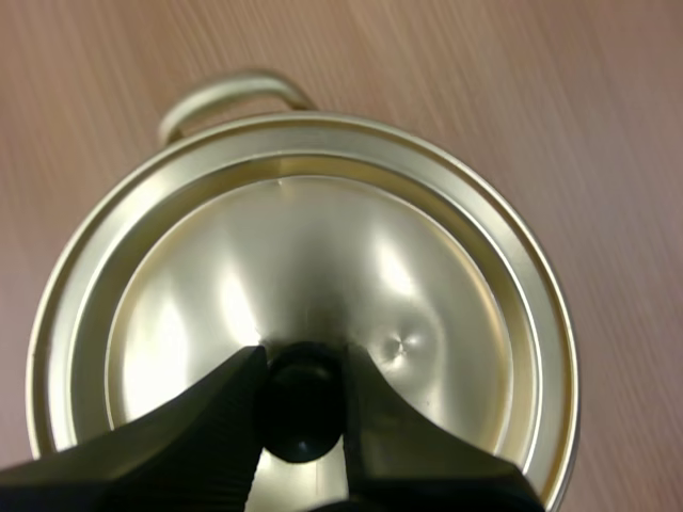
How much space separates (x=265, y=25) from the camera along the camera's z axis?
0.221 meters

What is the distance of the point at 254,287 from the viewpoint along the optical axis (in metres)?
0.149

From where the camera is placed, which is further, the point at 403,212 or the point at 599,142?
the point at 599,142

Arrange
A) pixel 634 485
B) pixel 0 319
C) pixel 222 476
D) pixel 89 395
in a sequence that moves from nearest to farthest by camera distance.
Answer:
pixel 222 476
pixel 89 395
pixel 634 485
pixel 0 319

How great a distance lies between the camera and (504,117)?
0.211 metres

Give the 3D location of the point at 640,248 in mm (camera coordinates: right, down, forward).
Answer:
(145, -4, 204)

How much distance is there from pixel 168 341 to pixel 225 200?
55 millimetres

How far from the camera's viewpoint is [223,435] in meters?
0.087

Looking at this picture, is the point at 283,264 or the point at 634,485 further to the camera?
the point at 634,485

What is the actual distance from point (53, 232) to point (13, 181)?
0.121 feet

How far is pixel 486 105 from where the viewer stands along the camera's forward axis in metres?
0.212

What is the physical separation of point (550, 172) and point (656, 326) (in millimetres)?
92

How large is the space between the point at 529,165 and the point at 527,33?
69 mm

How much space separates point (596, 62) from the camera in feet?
0.685

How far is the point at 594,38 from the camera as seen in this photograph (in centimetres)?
20.9

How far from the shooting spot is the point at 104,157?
0.734 ft

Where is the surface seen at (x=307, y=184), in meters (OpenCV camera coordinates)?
(-0.015, -0.025, 0.149)

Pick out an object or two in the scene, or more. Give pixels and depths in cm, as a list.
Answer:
- loop handle [226, 90]: 21.7 cm
- lid [321, 257]: 14.9 cm
- black knob [304, 419]: 11.3 cm
